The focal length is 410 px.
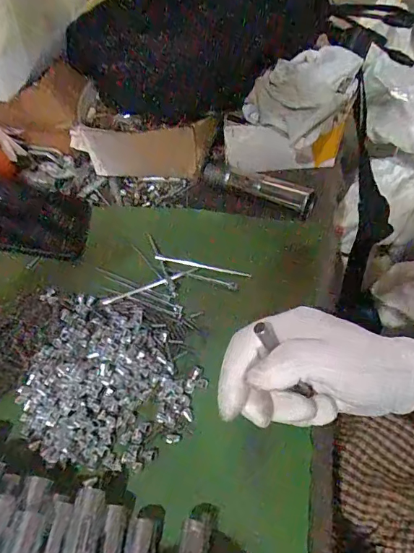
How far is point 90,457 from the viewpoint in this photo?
29.3cm

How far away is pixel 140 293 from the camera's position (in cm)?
37.6

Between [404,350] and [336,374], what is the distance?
0.061m

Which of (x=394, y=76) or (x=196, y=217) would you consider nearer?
(x=196, y=217)

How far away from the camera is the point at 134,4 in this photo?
1.218 ft

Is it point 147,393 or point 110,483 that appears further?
point 147,393

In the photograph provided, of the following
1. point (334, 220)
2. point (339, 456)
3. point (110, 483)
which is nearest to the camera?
point (110, 483)

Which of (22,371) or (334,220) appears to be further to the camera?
(334,220)

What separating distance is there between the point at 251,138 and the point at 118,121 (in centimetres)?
14.2

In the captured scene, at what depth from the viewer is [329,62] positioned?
0.404 metres

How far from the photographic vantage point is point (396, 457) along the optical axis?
15.69 inches

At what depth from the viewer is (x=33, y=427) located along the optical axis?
30.9cm

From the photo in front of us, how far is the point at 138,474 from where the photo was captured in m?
0.286

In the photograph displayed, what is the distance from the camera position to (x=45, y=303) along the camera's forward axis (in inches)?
14.85

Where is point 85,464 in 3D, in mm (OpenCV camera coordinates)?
(-84, 130, 291)

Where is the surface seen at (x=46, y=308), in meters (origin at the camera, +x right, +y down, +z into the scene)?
(-0.143, 0.028, 0.374)

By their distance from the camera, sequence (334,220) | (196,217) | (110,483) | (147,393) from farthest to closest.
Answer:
(334,220)
(196,217)
(147,393)
(110,483)

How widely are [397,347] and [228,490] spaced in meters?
0.144

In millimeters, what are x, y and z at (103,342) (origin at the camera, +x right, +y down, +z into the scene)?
(-84, 54, 342)

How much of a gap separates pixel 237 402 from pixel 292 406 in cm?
4.4

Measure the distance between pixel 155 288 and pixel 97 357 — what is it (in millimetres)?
80

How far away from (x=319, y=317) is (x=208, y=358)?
0.107m

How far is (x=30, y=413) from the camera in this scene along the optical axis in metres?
0.316
